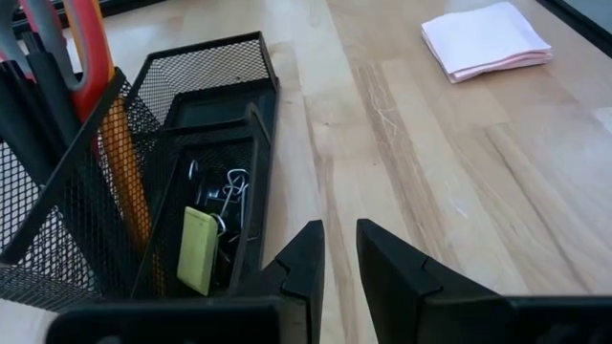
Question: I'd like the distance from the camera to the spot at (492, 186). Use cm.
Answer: 18.6 centimetres

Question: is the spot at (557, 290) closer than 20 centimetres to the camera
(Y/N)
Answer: Y

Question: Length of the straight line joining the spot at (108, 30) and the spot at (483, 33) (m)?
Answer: 0.484 metres

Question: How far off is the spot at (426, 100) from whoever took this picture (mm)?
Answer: 239 millimetres

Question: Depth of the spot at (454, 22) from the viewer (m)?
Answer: 0.270 metres

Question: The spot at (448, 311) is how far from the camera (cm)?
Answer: 4.9 centimetres

